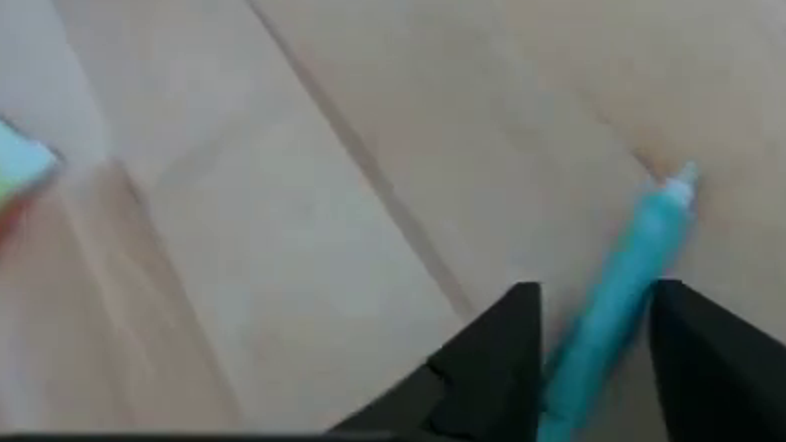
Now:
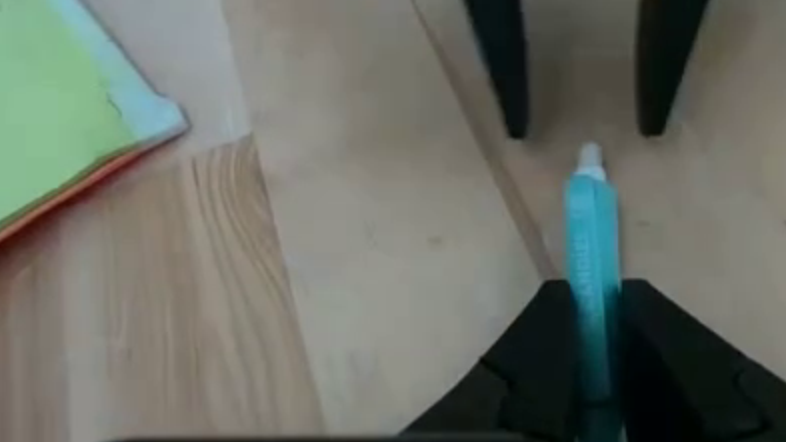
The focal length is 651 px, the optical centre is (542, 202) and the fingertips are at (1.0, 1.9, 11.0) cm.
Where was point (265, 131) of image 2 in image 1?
[127, 149]
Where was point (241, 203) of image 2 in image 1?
[121, 216]
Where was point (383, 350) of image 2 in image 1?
[281, 325]
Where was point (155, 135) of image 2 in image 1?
[29, 176]
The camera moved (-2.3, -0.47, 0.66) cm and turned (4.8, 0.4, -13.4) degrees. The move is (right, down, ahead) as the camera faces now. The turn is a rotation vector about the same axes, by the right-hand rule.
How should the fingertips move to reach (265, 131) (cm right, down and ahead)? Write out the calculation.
Same point in image 1: (127, 149)
Lens distortion: small
Without the rotation = (127, 149) rotated by (-4.8, -0.4, 13.4) degrees = (142, 108)
Disparity in x = 142 - 265 = -123 px
Pixels from centre = 142 - 542 = -400 px
Depth = (focal length · move right - pixels from centre · move ahead) / disparity = (651 · (-2.3) - (-400) · 0.66) / (-123) = (-1497.3 - (-264)) / (-123) = -1233.3 / (-123) = 10.0 cm
Right of the camera = (x - centre x) · depth / focal length = (265 - 542) · 10.0 / 651 = -4.3 cm
Down from the camera = (y - centre y) · depth / focal length = (131 - 202) · 10.0 / 651 = -1.1 cm
Offset = (right, down, depth) - fingertips = (-4.3, -1.1, 10.0) - (1.0, 1.9, 11.0) = (-5.3, -3.0, -1.0) cm
Between the fingers? no
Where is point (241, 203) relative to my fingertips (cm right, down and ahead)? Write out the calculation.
Same point in image 1: (121, 216)
Lens distortion: small
Without the rotation = (121, 216) rotated by (-4.8, -0.4, 13.4) degrees = (117, 171)
Disparity in x = 117 - 241 = -124 px
Pixels from centre = 117 - 542 = -425 px
Depth = (focal length · move right - pixels from centre · move ahead) / disparity = (651 · (-2.3) - (-425) · 0.66) / (-124) = (-1497.3 - (-280.5)) / (-124) = -1216.8 / (-124) = 9.8 cm
Right of the camera = (x - centre x) · depth / focal length = (241 - 542) · 9.8 / 651 = -4.5 cm
Down from the camera = (y - centre y) · depth / focal length = (203 - 202) · 9.8 / 651 = 0.0 cm
Offset = (right, down, depth) - fingertips = (-4.5, 0.0, 9.8) - (1.0, 1.9, 11.0) = (-5.5, -1.9, -1.2) cm
Between the fingers? no
